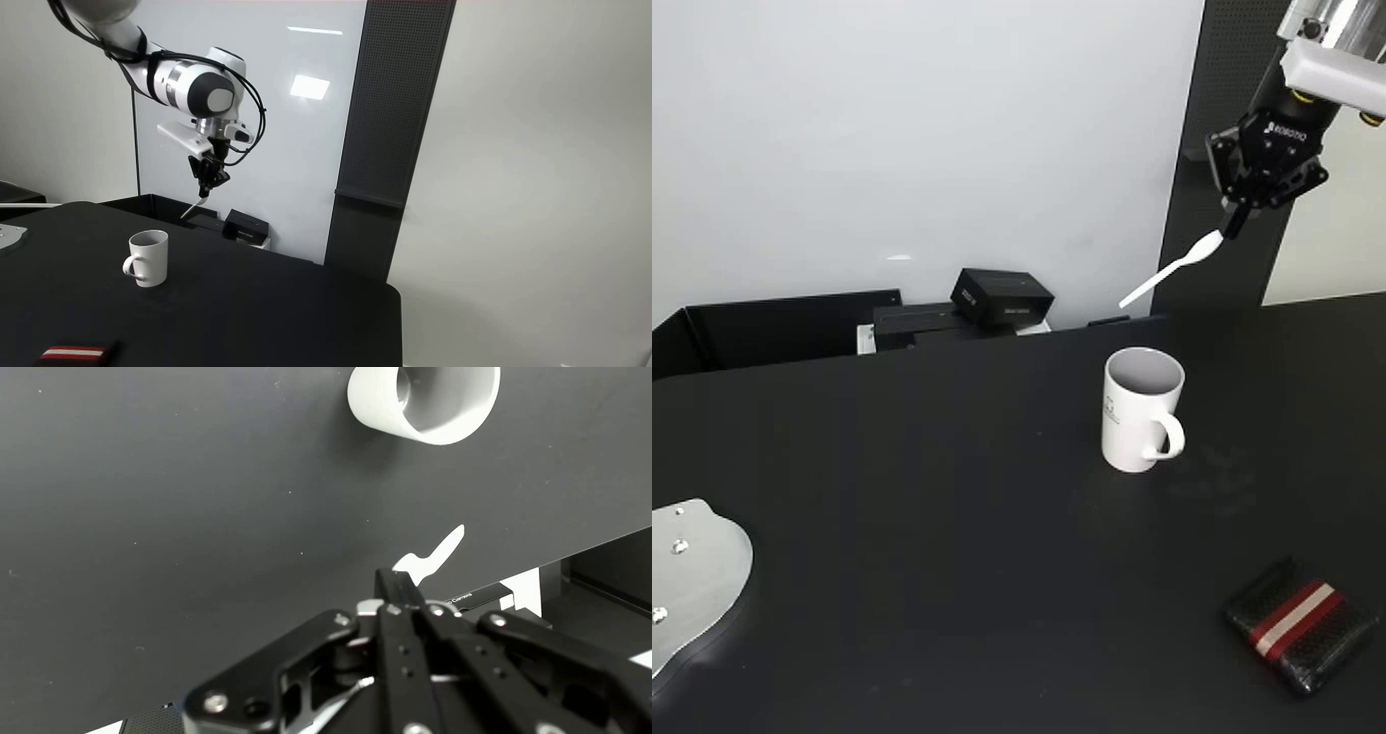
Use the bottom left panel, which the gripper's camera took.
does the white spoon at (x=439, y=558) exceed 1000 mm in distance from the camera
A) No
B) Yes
A
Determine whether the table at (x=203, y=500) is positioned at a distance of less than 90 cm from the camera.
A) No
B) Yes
B
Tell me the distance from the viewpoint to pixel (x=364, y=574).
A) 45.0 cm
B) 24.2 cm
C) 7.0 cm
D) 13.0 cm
A
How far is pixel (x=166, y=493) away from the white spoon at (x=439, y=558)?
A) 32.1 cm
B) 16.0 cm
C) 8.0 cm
A
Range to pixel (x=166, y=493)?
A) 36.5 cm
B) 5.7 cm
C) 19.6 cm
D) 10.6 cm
A
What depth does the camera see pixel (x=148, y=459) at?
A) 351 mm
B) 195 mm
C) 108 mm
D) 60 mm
A
